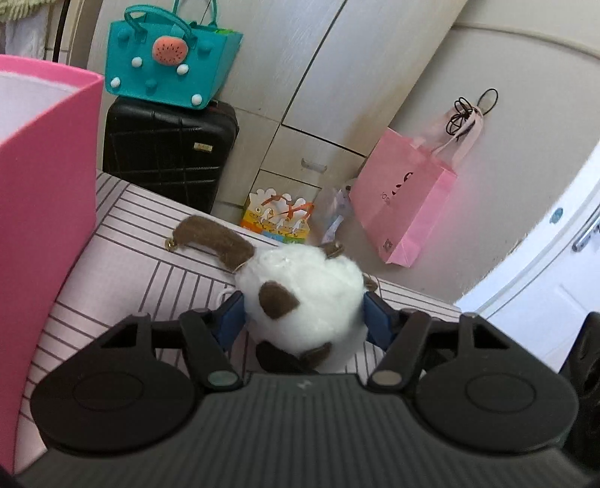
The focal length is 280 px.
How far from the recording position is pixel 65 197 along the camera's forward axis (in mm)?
106

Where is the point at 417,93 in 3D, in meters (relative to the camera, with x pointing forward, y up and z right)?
(0.837, 0.483, 0.402)

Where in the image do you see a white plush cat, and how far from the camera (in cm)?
(304, 289), 13.4 cm

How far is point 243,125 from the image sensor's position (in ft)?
2.792

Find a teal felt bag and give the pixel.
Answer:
(165,56)

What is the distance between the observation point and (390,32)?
2.214 feet

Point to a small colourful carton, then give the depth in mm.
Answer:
(278, 218), 981 mm

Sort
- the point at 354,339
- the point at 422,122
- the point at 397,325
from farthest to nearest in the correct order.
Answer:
the point at 422,122 > the point at 354,339 > the point at 397,325

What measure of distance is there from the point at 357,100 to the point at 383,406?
3.054 feet

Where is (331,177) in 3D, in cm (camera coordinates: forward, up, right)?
(104.8, 20.7, 10.8)

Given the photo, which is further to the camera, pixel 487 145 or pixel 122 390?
pixel 487 145

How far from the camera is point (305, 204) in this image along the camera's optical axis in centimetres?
101.0

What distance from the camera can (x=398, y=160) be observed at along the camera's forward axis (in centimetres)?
69.7

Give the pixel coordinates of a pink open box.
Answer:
(41, 195)

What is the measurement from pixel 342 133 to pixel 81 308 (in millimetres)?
925

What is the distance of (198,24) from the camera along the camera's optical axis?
1.802ft

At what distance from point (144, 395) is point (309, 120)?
0.918 m

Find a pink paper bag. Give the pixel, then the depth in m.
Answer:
(405, 203), 0.622 m

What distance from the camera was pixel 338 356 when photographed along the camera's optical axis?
131 millimetres

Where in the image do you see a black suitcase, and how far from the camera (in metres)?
(165, 150), 0.622 metres

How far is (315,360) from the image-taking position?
0.125m

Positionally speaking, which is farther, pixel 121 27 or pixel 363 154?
pixel 363 154

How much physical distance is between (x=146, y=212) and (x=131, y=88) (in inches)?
21.84
